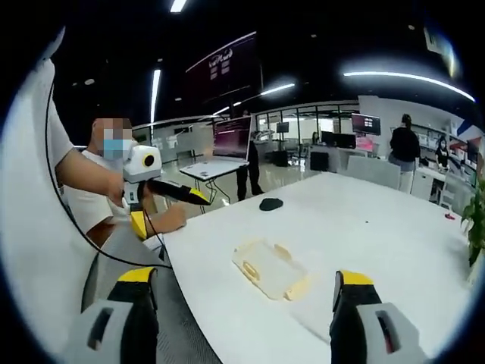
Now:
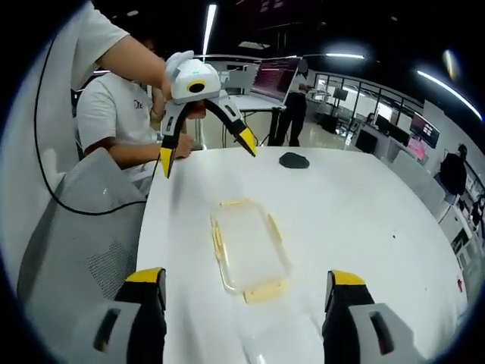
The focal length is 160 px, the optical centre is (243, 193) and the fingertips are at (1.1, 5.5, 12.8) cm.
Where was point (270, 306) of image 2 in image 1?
[306, 295]
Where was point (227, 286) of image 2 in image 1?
[271, 296]
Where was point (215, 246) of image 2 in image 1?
[249, 276]
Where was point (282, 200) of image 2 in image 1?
[277, 233]
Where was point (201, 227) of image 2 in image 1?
[230, 271]
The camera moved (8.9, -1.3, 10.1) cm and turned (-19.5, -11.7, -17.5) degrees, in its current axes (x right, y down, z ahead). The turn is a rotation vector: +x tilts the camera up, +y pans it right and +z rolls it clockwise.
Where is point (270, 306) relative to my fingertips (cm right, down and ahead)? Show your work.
Match in image 1: (306, 295)
Lens distortion: too large to triangulate
Depth ≈ 18.5 cm
Right of the camera ≈ 4.0 cm
Down from the camera ≈ 16.3 cm
Offset = (right, down, depth) - fingertips = (4.0, 16.3, 18.5) - (1.1, 5.5, 12.8) = (2.9, 10.8, 5.7) cm
Between the fingers? no
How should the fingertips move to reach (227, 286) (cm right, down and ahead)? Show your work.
Match in image 1: (271, 296)
Lens distortion: noticeable, but triangulation still works here
Without the rotation = (271, 296) rotated by (19.5, 11.7, 17.5) degrees = (278, 241)
Disparity in x = 278 - 227 = 51 px
Pixels from centre = 278 - 243 = 35 px
Depth = (focal length * move right - pixels from centre * move ahead) / disparity = (160 * 8.9 - 35 * 10.1) / 51 = (1424 - 353.5) / 51 = 1070.5 / 51 = 21.0 cm
Right of the camera ≈ -2.3 cm
Down from the camera ≈ 13.9 cm
Offset = (right, down, depth) - fingertips = (-2.3, 13.9, 21.0) - (1.1, 5.5, 12.8) = (-3.4, 8.4, 8.2) cm
Between the fingers? no
